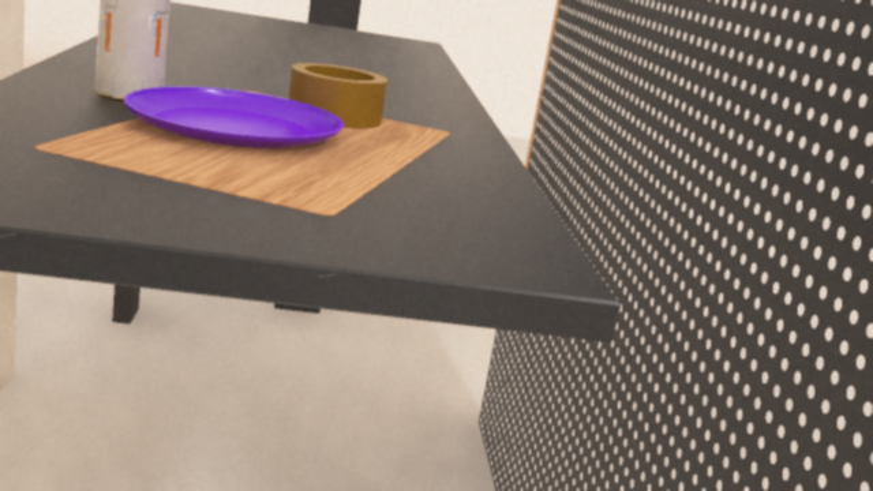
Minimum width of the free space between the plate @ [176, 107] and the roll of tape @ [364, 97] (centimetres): 0.6
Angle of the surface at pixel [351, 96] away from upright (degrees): 0
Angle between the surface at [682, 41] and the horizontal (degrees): 90
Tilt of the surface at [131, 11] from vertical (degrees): 0
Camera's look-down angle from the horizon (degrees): 18
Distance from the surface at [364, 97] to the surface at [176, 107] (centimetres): 18.9
